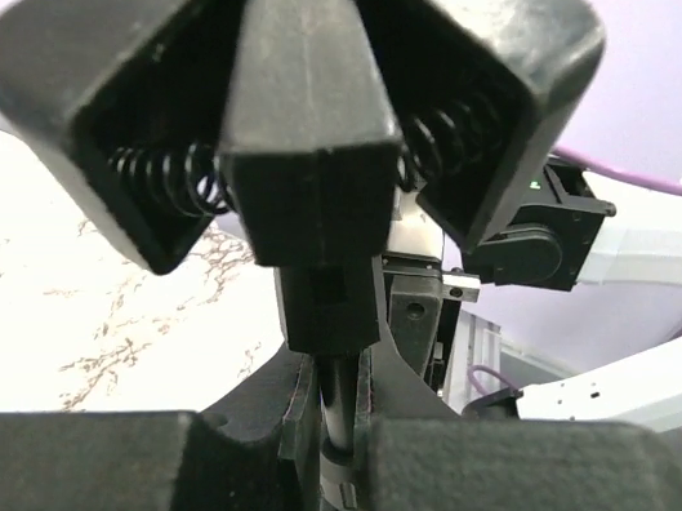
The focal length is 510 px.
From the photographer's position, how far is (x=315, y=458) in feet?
0.32

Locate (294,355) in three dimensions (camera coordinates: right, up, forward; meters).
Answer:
(-0.010, -0.021, 0.108)

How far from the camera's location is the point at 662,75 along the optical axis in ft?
1.68

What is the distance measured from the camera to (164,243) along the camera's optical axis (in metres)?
0.08

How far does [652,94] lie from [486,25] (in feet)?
1.90

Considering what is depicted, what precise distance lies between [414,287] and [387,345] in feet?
0.33

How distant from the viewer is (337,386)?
10.5 centimetres

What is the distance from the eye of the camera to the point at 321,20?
0.06 m

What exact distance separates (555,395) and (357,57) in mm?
435

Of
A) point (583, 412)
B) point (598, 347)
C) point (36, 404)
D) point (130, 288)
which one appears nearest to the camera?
point (583, 412)

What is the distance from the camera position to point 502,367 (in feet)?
2.36

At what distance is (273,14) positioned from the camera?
0.06 m

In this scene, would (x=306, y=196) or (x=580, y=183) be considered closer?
(x=306, y=196)

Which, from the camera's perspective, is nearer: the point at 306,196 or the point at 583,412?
the point at 306,196

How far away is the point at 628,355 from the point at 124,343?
683 millimetres

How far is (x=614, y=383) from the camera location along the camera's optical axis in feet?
1.30

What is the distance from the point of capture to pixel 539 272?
0.906ft

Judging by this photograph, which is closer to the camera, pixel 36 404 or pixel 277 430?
pixel 277 430

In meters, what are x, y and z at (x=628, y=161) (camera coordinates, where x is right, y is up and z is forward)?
(0.336, 0.109, 0.571)

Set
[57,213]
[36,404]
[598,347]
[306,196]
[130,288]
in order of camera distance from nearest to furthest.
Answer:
[306,196] → [36,404] → [130,288] → [57,213] → [598,347]

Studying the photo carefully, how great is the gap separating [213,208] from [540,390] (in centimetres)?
43.5

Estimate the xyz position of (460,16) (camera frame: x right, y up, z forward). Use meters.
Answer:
(0.015, 0.030, 0.063)

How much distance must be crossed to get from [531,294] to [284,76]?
0.72 m
